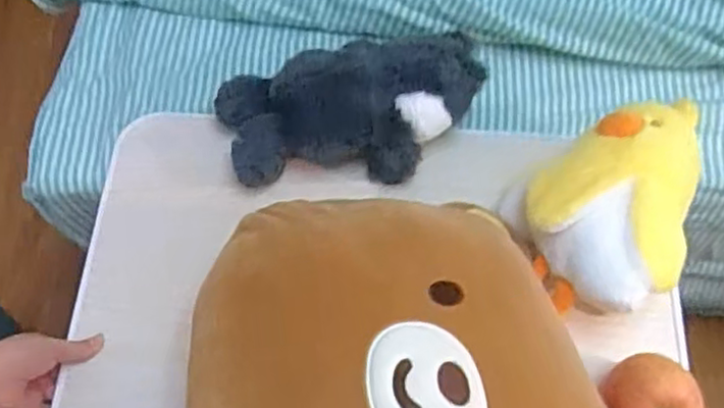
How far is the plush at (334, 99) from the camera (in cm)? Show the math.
Endpoints: (213, 101), (485, 80)
Physical size ≈ 27.9 cm
Apparent size = √((485 - 213)² + (101 - 80)²) = 273 px
Focal length ≈ 710 px
Distance from the camera = focal length · physical size / apparent size = 710 · 27.9 / 273 = 72.6 cm
